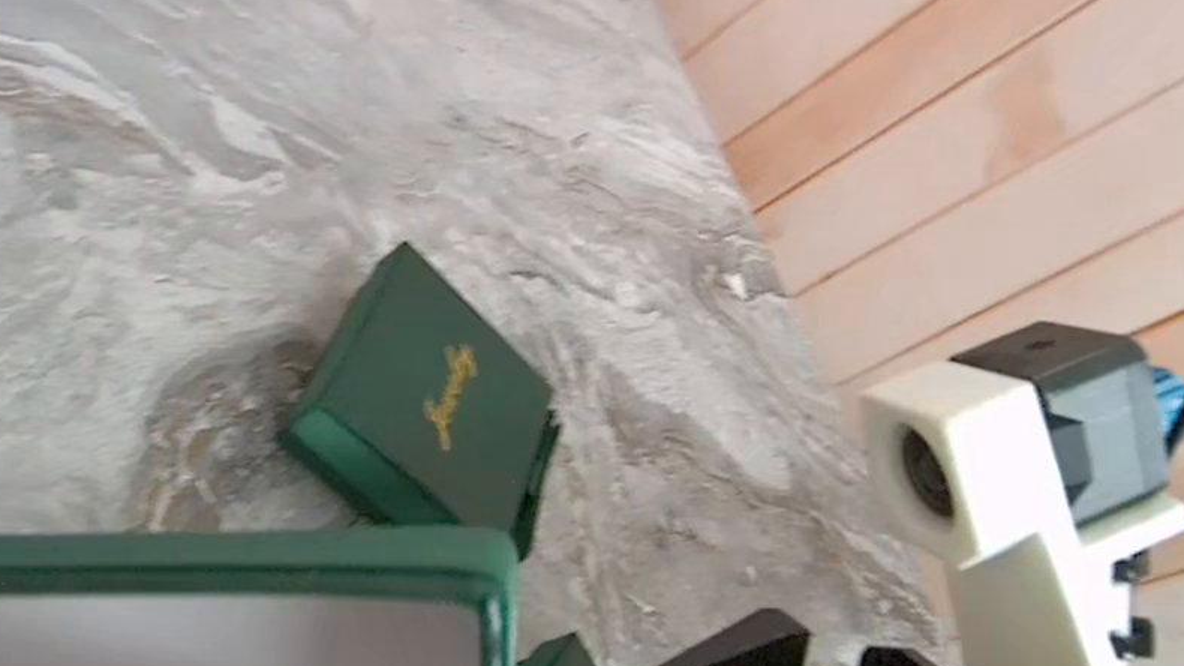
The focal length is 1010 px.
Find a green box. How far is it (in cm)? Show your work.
Pixel: (424, 423)
Endpoints: (334, 335), (536, 507)
Size in pixels = √((536 − 334)² + (507 − 335)²) = 265 px
Real size ≈ 9.4 cm
Depth = focal length × real size ÷ size in pixels = 1010 × 9.4 ÷ 265 = 35.8 cm
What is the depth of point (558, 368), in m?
0.466
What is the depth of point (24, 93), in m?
0.327
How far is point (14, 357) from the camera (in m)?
0.290
